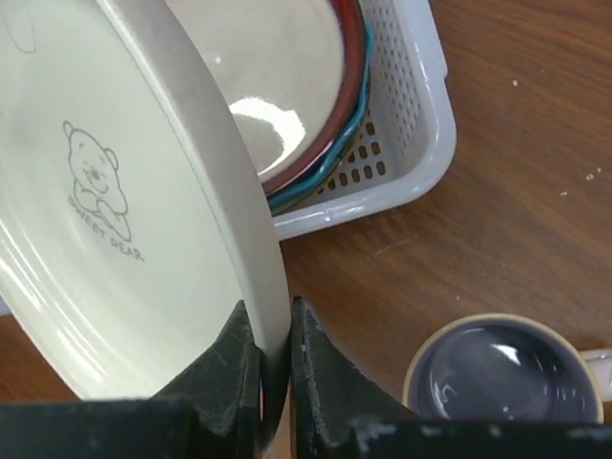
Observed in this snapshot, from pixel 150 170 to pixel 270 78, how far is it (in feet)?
0.749

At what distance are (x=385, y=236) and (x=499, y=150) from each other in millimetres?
98

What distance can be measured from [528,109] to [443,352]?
0.661ft

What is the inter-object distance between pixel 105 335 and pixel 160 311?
4.1cm

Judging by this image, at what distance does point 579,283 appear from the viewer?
351 millimetres

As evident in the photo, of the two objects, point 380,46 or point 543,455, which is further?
point 380,46

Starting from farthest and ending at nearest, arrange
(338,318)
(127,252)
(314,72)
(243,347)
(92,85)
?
(338,318) > (314,72) > (127,252) > (92,85) > (243,347)

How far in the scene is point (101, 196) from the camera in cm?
17.5

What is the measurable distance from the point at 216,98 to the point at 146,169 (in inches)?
2.25

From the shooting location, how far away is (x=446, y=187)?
1.263 ft

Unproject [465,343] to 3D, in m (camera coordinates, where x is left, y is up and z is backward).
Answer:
(-0.079, -0.057, -0.266)

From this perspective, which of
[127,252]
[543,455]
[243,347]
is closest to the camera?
[543,455]

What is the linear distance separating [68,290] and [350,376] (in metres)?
0.162

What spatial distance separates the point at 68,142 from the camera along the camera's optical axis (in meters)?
0.175

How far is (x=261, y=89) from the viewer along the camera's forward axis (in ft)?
1.175

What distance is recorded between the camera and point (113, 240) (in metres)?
0.184

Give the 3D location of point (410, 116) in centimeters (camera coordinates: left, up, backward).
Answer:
(-6.3, 6.8, -33.0)

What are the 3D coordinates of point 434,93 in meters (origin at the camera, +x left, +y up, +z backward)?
(-0.068, 0.072, -0.289)

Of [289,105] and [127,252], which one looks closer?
[127,252]

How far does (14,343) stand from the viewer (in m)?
0.463

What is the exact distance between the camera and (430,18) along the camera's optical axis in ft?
0.979

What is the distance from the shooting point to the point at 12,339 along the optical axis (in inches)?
18.29

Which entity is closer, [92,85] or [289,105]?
[92,85]
